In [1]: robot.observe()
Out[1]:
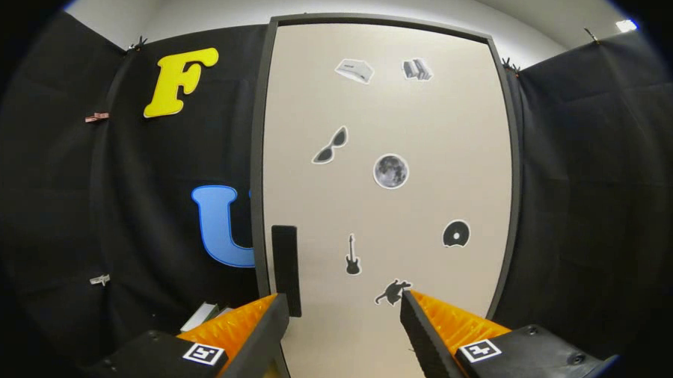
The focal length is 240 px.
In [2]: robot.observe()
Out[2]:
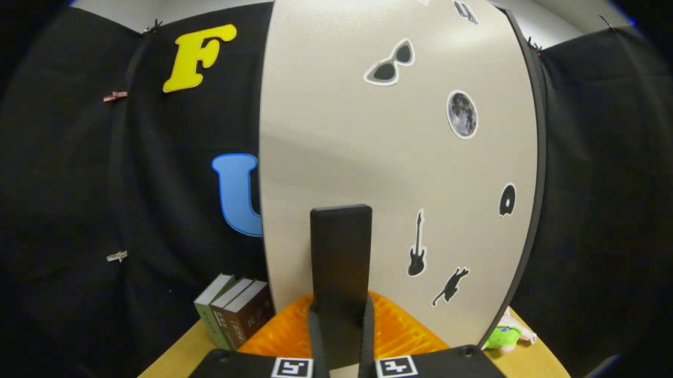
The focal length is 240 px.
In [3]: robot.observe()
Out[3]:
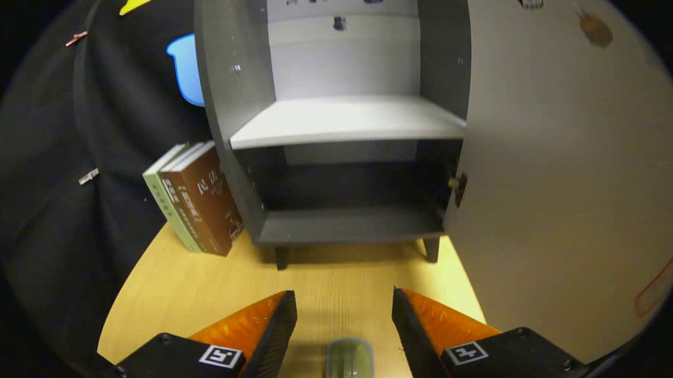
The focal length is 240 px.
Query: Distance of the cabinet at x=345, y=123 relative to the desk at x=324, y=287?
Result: 33.5 centimeters.
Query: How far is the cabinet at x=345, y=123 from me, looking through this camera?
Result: 34.4 centimeters.
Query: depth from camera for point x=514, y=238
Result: 20.1 centimeters.
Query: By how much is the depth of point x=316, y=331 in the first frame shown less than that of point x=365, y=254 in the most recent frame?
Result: 19.7 centimeters.
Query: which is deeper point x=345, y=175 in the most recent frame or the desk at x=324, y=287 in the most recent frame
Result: Point x=345, y=175 in the most recent frame.
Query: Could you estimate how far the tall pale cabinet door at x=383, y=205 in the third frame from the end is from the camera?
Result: 29.4 centimeters.
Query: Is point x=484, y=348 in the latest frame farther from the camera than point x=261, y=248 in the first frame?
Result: Nope.
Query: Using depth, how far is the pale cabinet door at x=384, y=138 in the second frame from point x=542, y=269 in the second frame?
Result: 100.8 centimeters.
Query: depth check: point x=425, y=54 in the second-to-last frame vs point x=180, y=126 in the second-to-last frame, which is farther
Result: Point x=180, y=126 in the second-to-last frame.
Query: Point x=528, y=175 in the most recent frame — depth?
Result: 18.2 centimeters.
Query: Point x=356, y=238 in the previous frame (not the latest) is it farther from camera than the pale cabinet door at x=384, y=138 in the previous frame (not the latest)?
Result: Nope.
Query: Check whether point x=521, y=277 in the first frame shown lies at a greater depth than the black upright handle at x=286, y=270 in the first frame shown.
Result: Yep.
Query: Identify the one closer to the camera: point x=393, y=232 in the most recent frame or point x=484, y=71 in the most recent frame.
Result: Point x=484, y=71 in the most recent frame.
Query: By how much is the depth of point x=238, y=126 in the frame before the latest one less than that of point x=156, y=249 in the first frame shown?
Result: 11.6 centimeters.
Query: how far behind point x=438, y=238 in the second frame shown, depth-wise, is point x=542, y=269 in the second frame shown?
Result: 49.9 centimeters.
